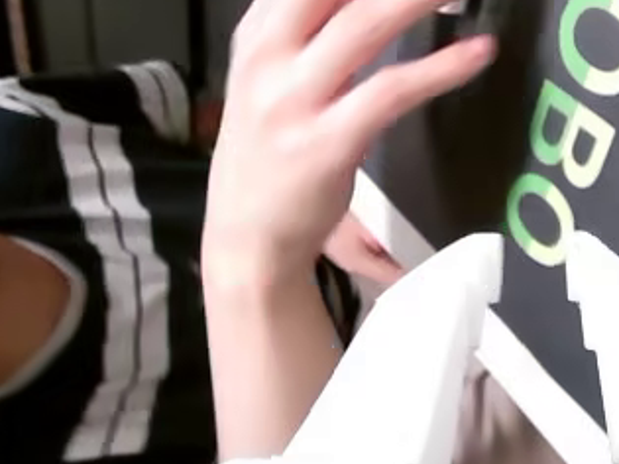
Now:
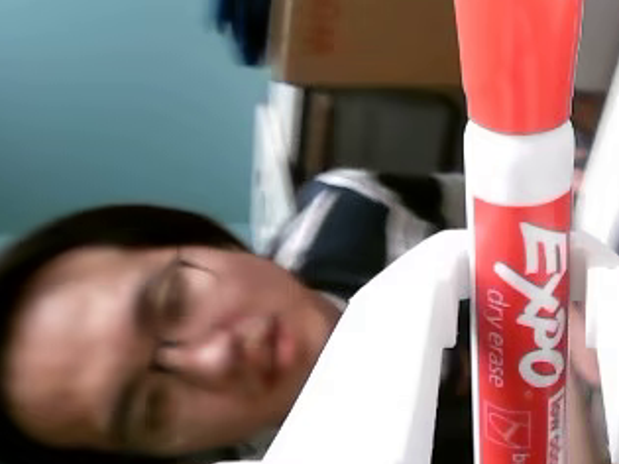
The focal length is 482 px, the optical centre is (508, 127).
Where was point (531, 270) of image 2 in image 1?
moved
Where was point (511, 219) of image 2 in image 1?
moved
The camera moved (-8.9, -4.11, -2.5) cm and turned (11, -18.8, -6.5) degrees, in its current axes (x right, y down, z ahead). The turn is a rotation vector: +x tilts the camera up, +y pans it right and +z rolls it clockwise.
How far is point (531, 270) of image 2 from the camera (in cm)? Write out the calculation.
Match in image 1: it moved, so can't triangulate
Estimated depth ~ 10.9 cm
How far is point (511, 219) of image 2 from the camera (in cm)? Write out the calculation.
Match in image 1: it moved, so can't triangulate
Estimated depth ~ 10.5 cm
